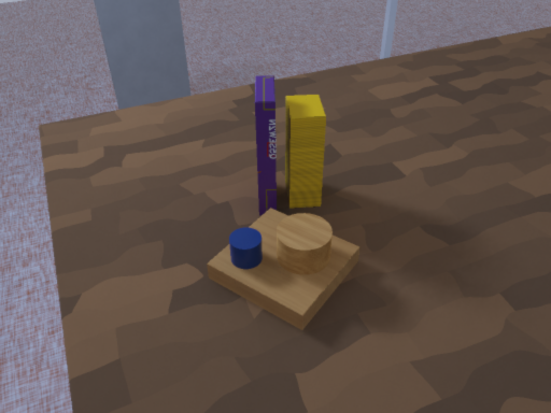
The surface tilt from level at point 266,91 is 0°.
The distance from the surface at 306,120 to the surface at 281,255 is 4.8 inches.
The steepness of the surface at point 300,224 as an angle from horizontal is 0°.
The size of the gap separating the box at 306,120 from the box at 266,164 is 0.4 inches.
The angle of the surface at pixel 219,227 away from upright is 90°.
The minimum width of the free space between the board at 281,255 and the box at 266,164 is 0.3 inches.
